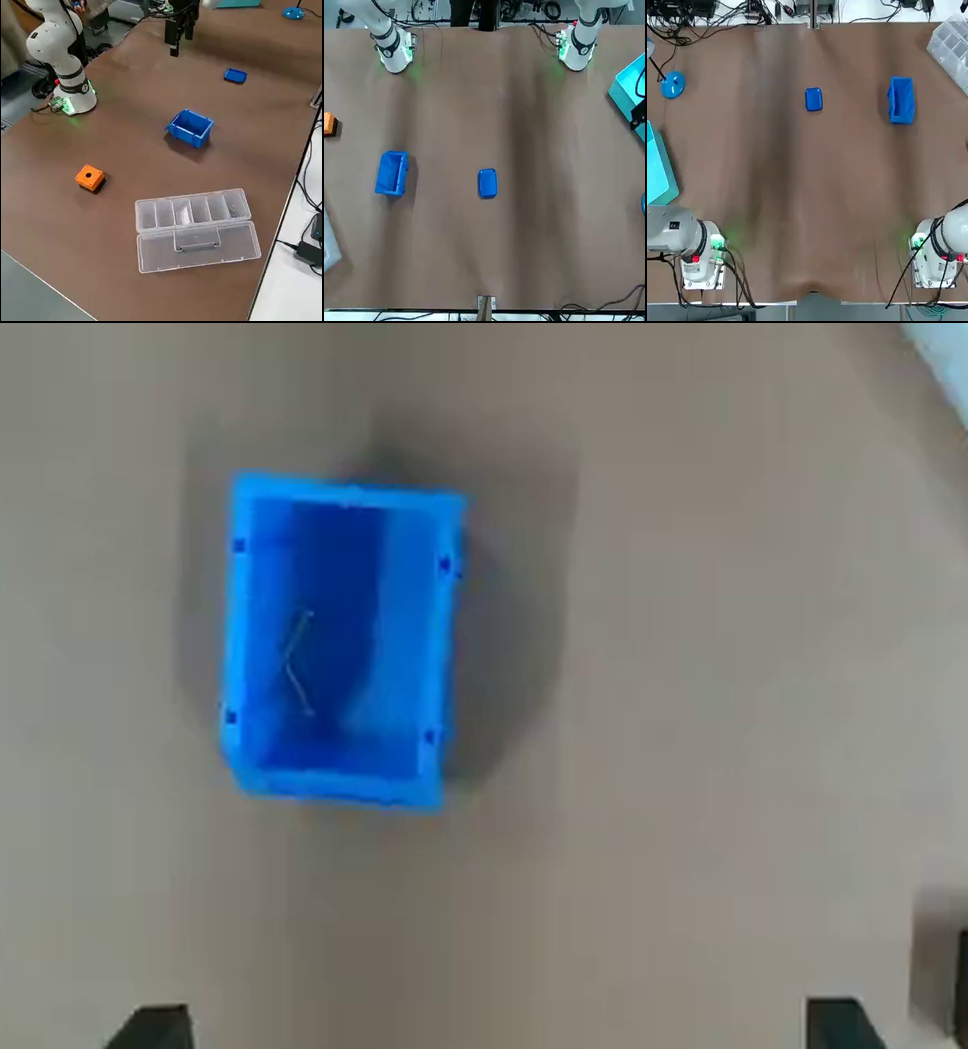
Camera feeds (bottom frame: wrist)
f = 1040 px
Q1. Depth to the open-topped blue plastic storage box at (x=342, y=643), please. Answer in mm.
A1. Roughly 611 mm.

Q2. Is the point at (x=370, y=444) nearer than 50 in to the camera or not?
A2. Yes.

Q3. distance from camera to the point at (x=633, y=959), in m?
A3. Roughly 0.634 m.

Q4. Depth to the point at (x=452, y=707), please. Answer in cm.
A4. Roughly 61.1 cm.

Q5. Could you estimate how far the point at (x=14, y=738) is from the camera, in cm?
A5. Roughly 63.7 cm.

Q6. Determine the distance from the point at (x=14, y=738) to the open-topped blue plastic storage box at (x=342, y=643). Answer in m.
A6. Roughly 0.205 m.

